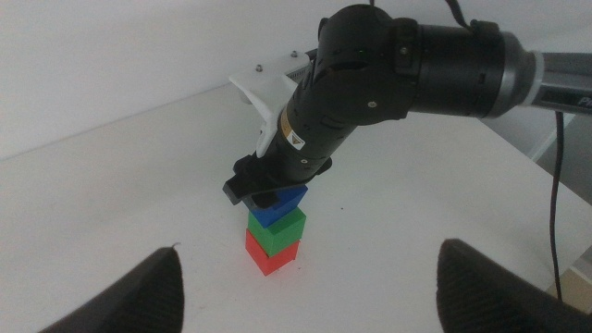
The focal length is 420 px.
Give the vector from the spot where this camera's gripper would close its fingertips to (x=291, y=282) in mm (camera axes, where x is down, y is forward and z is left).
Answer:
(120, 429, 15)

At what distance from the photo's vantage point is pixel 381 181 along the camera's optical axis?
67.4cm

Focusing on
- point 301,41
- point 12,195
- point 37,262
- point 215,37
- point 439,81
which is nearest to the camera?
point 439,81

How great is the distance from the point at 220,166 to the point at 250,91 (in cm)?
32.5

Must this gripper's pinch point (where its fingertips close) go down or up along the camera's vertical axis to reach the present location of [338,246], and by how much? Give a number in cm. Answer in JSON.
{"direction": "down", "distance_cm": 8.1}

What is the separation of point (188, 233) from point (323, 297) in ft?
0.668

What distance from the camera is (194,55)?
2.312 ft

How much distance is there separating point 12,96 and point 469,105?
59.0cm

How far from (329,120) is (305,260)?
329 millimetres

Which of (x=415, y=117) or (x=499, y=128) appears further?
(x=499, y=128)

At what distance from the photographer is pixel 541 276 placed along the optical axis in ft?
1.939

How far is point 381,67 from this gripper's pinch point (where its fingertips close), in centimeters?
15.6

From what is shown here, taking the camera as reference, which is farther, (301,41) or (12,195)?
(301,41)

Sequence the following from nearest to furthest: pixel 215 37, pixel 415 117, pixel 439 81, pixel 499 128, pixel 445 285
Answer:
pixel 445 285 → pixel 439 81 → pixel 215 37 → pixel 415 117 → pixel 499 128

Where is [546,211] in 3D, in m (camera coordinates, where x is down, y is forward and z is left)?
(0.068, 0.667, -0.390)

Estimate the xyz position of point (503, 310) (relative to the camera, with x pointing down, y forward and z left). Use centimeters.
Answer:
(2.8, 8.4, -4.0)

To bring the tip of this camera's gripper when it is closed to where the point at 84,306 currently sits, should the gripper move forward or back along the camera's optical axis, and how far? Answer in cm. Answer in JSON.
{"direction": "back", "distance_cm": 3.3}

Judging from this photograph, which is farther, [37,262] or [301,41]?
[301,41]

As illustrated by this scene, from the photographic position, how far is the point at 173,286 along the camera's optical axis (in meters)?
0.109

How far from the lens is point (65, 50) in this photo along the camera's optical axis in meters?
0.570

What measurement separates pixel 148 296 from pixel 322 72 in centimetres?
19.1

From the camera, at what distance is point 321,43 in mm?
271

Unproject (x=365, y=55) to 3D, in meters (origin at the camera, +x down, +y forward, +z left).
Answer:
(-0.065, 0.243, -0.038)

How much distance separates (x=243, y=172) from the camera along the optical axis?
387 millimetres

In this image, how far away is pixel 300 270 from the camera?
55.9cm

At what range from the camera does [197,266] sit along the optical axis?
0.549 m

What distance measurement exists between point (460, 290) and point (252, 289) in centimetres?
46.2
